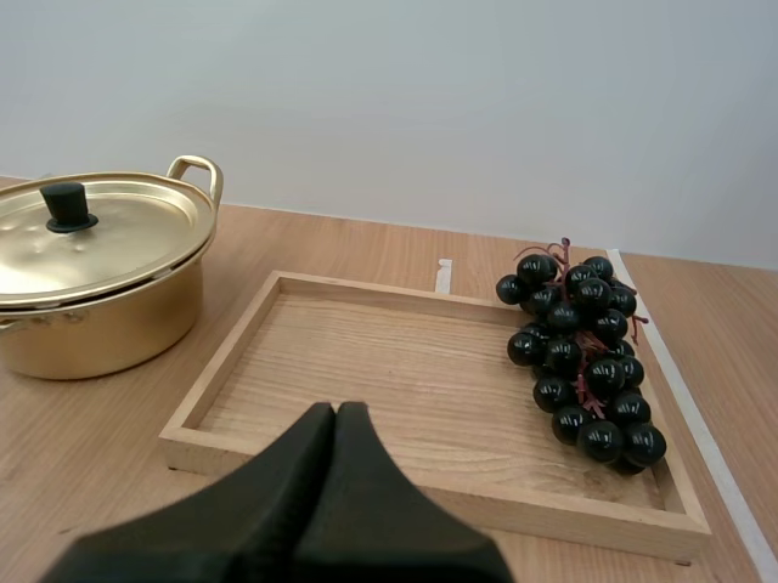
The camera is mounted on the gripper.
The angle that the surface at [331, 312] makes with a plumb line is 89°.
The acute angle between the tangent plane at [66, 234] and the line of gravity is 80°.
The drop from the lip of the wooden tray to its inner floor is 16 mm.
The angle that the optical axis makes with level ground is 35°.
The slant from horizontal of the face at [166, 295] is 71°.
